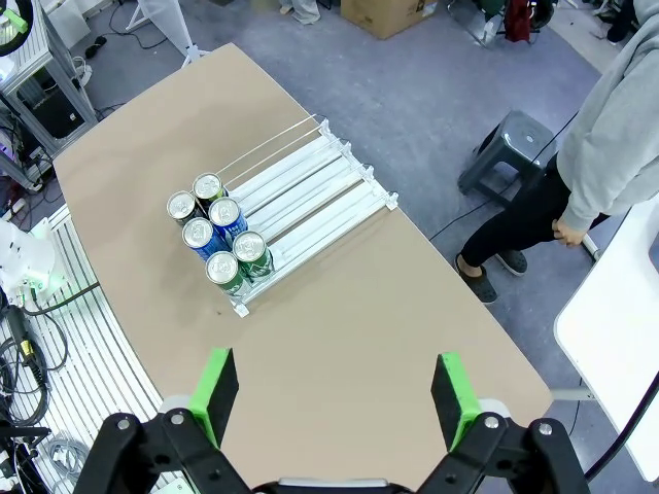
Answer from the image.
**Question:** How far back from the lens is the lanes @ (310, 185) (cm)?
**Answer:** 74.7

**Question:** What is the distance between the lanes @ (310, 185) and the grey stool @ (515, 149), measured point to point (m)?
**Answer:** 1.060

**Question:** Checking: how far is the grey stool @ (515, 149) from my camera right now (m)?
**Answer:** 1.361

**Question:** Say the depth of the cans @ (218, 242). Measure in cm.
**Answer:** 60.3

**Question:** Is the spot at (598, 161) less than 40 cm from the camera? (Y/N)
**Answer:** N.

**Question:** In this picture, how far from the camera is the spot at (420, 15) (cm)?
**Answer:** 205.1

